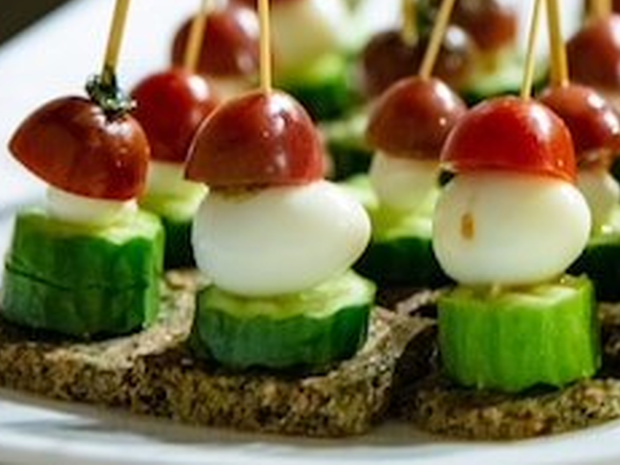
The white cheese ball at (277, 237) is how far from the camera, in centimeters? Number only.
59.4
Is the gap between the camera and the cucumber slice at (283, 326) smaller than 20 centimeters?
no
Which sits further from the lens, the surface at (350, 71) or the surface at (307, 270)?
surface at (350, 71)
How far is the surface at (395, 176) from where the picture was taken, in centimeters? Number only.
64.4
